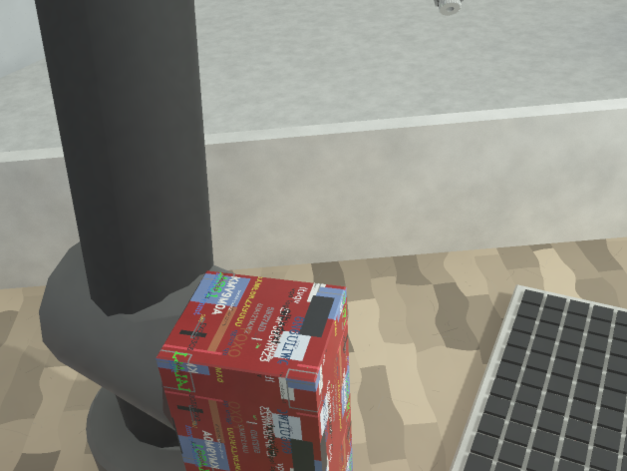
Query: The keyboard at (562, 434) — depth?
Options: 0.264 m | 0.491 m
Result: 0.491 m
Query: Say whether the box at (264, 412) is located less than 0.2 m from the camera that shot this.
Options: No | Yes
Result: No
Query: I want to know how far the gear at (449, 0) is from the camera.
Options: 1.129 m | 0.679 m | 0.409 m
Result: 0.679 m
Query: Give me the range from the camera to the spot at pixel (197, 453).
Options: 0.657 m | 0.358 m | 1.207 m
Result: 0.358 m
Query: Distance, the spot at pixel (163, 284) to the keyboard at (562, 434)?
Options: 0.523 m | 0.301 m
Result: 0.301 m
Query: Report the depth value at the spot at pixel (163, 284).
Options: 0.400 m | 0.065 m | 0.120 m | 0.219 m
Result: 0.400 m
